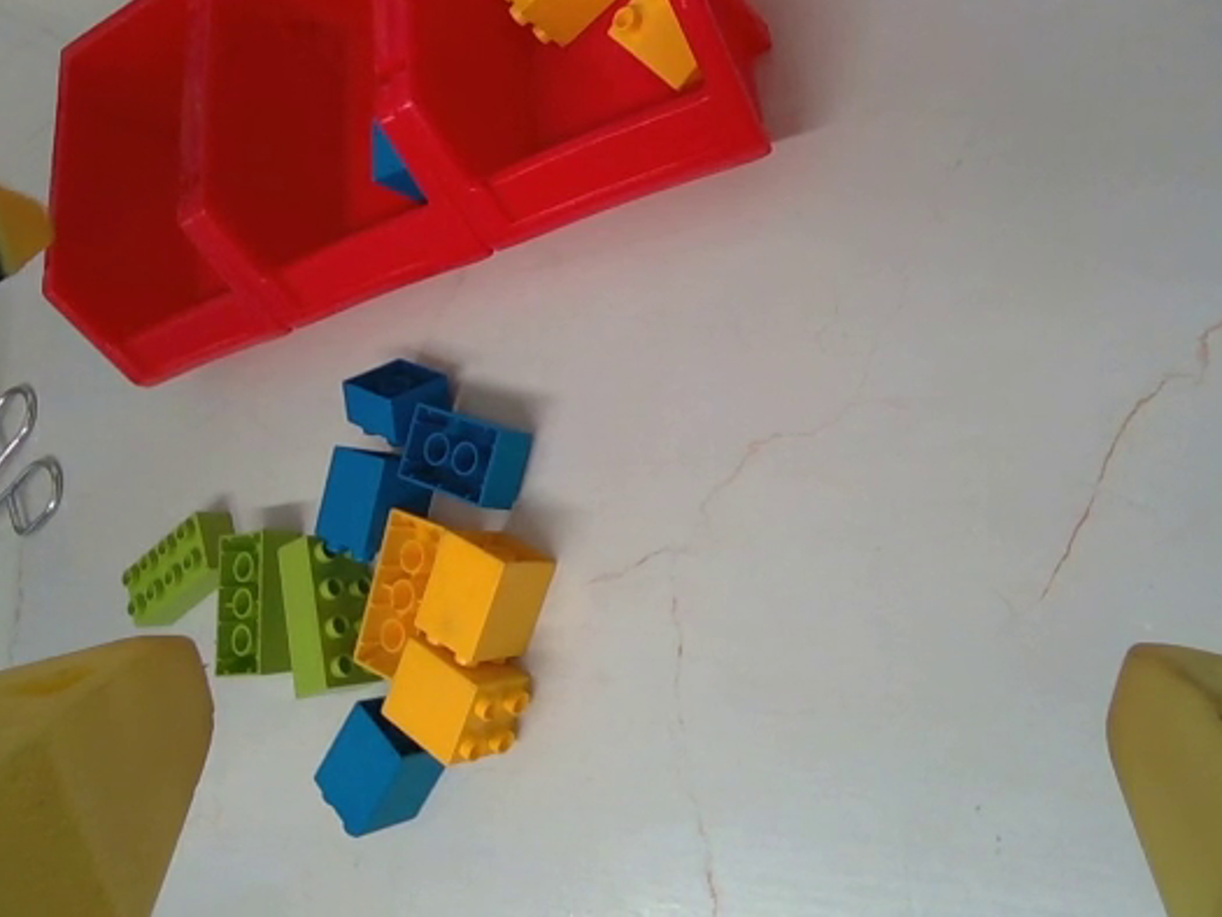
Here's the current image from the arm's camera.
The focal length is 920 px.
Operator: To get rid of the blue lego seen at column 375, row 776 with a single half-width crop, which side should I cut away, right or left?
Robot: left
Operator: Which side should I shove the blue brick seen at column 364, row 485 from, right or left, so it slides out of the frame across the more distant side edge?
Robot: left
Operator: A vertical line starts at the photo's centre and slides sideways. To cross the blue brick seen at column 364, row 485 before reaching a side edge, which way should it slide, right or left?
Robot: left
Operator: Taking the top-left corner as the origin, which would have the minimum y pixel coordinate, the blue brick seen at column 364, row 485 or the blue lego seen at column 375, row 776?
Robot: the blue brick
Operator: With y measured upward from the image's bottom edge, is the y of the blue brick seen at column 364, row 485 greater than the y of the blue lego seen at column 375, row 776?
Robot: yes
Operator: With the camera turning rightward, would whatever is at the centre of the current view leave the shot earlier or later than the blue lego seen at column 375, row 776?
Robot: later
